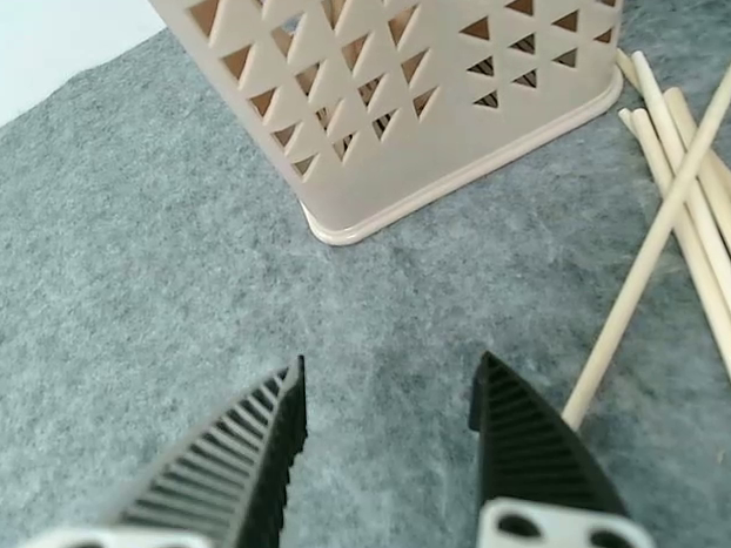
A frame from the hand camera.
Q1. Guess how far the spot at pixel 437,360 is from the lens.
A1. 19 cm

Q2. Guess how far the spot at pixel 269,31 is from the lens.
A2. 14 cm

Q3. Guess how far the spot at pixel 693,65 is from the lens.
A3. 21 cm

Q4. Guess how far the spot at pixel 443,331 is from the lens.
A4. 19 cm

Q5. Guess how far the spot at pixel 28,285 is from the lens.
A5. 29 cm

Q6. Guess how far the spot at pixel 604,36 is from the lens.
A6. 19 cm

